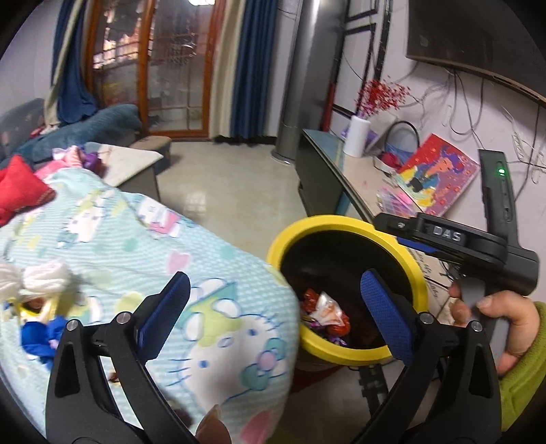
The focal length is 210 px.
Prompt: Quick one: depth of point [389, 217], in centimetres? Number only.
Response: 18.7

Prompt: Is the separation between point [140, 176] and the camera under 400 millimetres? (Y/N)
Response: N

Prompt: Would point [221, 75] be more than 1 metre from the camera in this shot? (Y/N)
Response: Y

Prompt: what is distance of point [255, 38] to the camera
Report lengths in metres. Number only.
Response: 1.307

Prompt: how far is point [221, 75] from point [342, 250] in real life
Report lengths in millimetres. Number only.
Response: 1835

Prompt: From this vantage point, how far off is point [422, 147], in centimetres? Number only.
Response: 69.2

